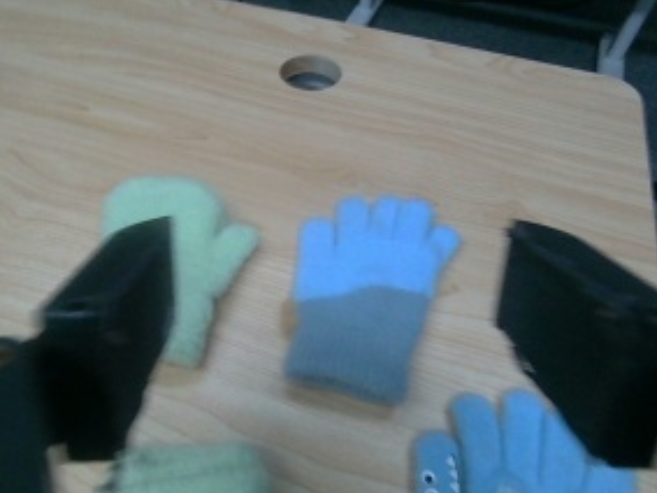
Suppose another picture is butted against this photo's right edge. Is the green glove at pixel (172, 477) nearer that shared border than the opposite edge?
No.
As the camera sees it, on which side, right or left, is the green glove at pixel (172, 477) free to be touched without a sideways swipe also catching the light blue glove at pixel (374, 254)?
Left.
If you crop this photo a little at a time from the top edge, which of the green glove at pixel (172, 477) or the light blue glove at pixel (374, 254) gets cut off first?
The light blue glove.
If y grows downward from the top of the photo, does the light blue glove at pixel (374, 254) have a bigger y than the green glove at pixel (172, 477)?
No.
